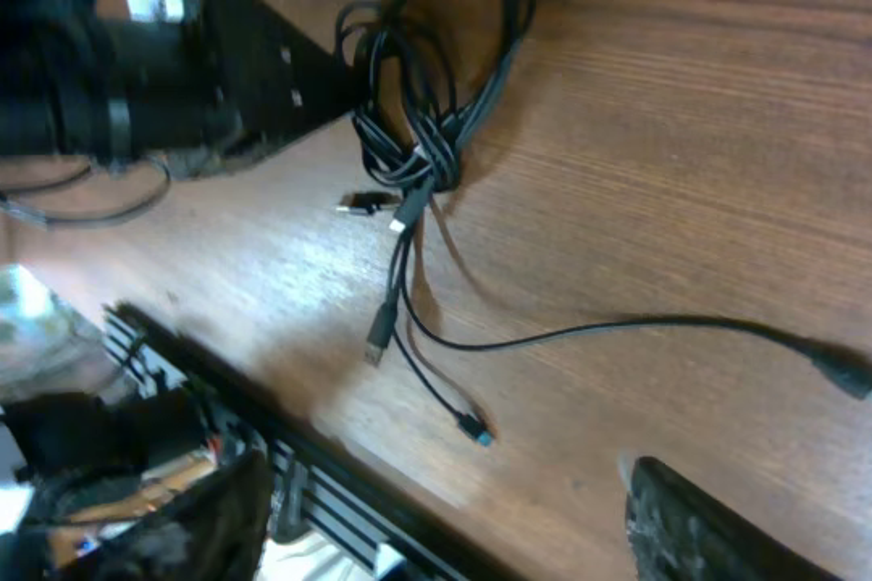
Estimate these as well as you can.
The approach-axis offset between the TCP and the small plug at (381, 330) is twenty-three centimetres.
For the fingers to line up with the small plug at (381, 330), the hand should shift five centimetres left.
